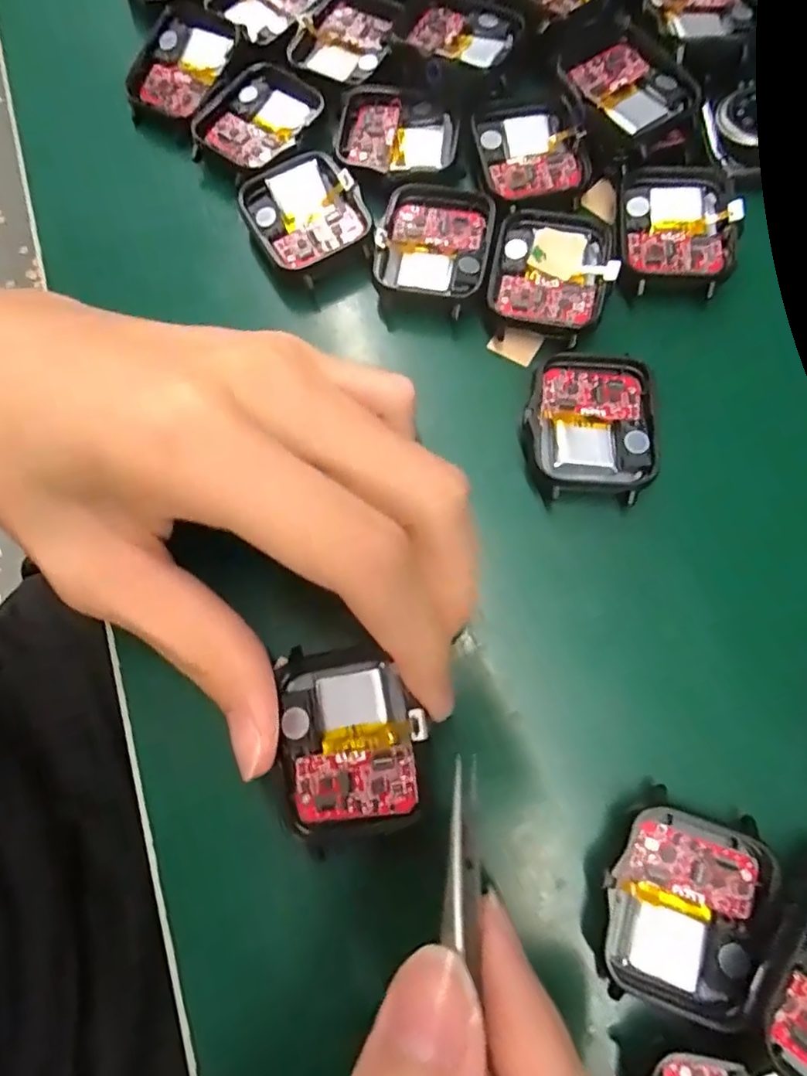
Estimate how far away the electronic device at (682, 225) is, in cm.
19.1
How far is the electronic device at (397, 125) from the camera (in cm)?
20.6
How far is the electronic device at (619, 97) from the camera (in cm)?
19.6
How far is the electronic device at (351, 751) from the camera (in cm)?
14.2
